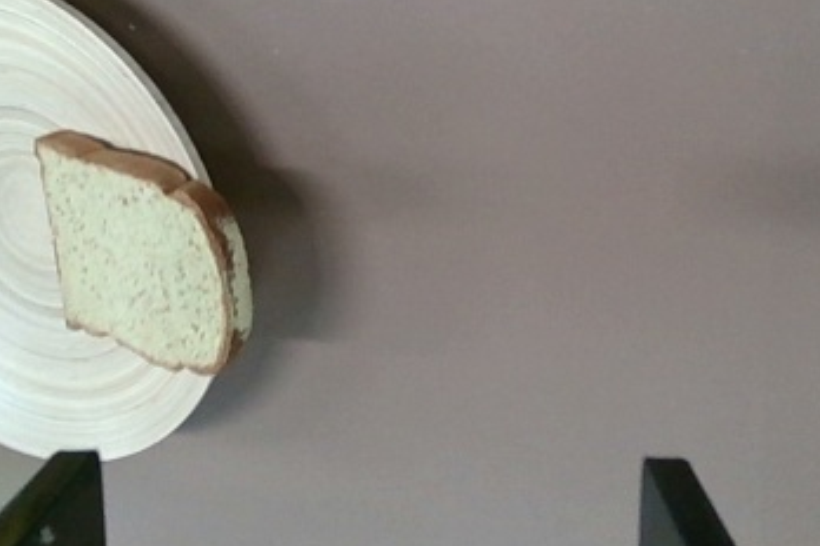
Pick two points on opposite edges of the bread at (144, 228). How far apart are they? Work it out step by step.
True span ≈ 11.7 cm
Endpoints: (131, 150), (169, 368)
Span in pixels = √((169 − 131)² + (368 − 150)²) = 221 px
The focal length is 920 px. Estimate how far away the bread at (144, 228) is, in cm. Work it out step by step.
Depth = focal length × true span / span in pixels = 920 × 11.7 / 221 = 48.7 cm
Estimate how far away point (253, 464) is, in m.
0.56
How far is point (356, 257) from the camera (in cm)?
47.2
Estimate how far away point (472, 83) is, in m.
0.41
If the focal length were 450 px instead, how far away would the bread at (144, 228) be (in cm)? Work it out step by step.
Depth = focal length × true span / span in pixels = 450 × 11.7 / 221 = 23.8 cm
